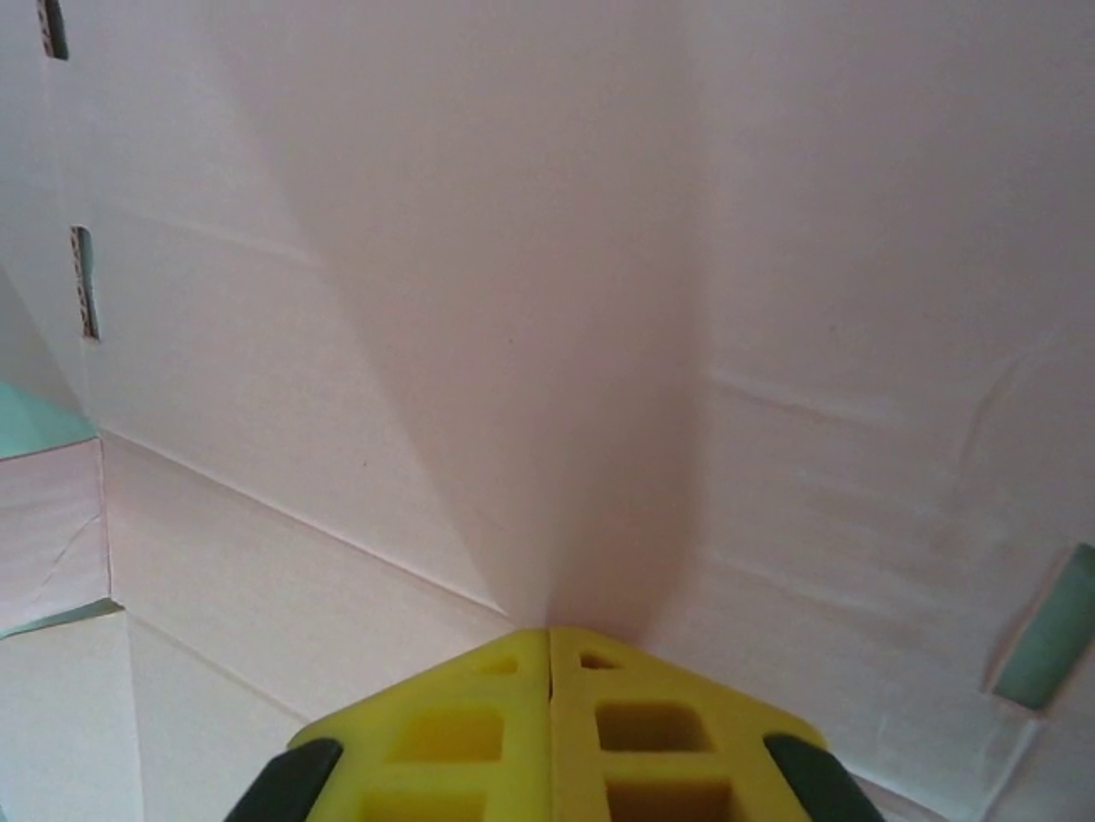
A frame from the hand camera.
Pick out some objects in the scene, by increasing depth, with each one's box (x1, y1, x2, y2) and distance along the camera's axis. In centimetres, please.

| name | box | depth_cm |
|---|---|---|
| white cardboard box | [0, 0, 1095, 820] | 7.2 |
| white cardboard box | [0, 440, 111, 637] | 13.2 |

